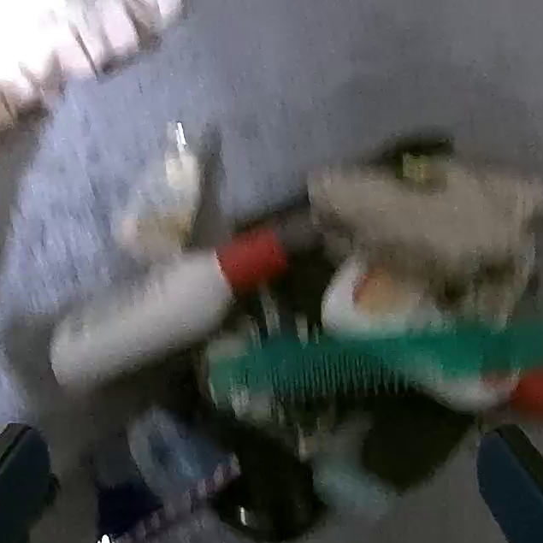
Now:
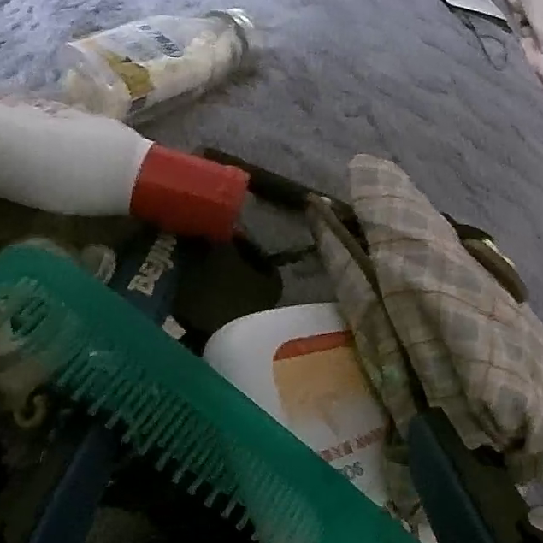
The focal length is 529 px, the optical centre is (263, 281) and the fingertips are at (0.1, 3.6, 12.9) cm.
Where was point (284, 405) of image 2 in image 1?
[376, 319]
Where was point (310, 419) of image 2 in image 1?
[391, 316]
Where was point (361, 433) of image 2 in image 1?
[418, 301]
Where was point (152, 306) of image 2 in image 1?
[285, 327]
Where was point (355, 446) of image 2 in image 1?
[419, 310]
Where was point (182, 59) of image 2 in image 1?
[180, 189]
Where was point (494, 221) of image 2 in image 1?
[416, 101]
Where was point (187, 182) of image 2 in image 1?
[250, 261]
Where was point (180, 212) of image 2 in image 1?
[259, 277]
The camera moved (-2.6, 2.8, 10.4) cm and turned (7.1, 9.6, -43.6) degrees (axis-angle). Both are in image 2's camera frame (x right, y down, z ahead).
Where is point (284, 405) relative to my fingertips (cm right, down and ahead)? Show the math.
Match in image 1: (376, 319)
Lens distortion: small
With the camera's turn undone = (376, 319) rotated by (-7.1, -9.6, 43.6) degrees = (214, 415)
Parallax in x = 214 - 284 = -70 px
Pixels from centre = 214 - 263 = -49 px
Depth = (focal length * move right - pixels from centre * move ahead) / parallax = (529 * (-2.6) - (-49) * 10.4) / (-70) = (-1375.4 - (-509.6)) / (-70) = -865.8 / (-70) = 12.4 cm
Right of the camera = (x - centre x) * depth / focal length = (284 - 263) * 12.4 / 529 = 0.5 cm
Down from the camera = (y - centre y) * depth / focal length = (405 - 281) * 12.4 / 529 = 2.9 cm
From the fingertips = (right, down, depth) - fingertips = (0.5, 2.9, 12.4) - (0.1, 3.6, 12.9) = (0.4, -0.7, -0.5) cm
Between the fingers? yes
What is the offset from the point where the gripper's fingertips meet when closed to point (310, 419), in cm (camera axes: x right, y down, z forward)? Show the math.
Match in image 1: (391, 316)
Lens distortion: small
With the camera's turn undone = (391, 316) rotated by (-7.1, -9.6, 43.6) degrees = (227, 423)
Parallax in x = 227 - 310 = -83 px
Pixels from centre = 227 - 263 = -36 px
Depth = (focal length * move right - pixels from centre * move ahead) / parallax = (529 * (-2.6) - (-36) * 10.4) / (-83) = (-1375.4 - (-374.4)) / (-83) = -1001 / (-83) = 12.1 cm
Right of the camera = (x - centre x) * depth / focal length = (310 - 263) * 12.1 / 529 = 1.1 cm
Down from the camera = (y - centre y) * depth / focal length = (419 - 281) * 12.1 / 529 = 3.2 cm
From the fingertips = (right, down, depth) - fingertips = (1.1, 3.2, 12.1) - (0.1, 3.6, 12.9) = (1.0, -0.4, -0.8) cm
Between the fingers? yes
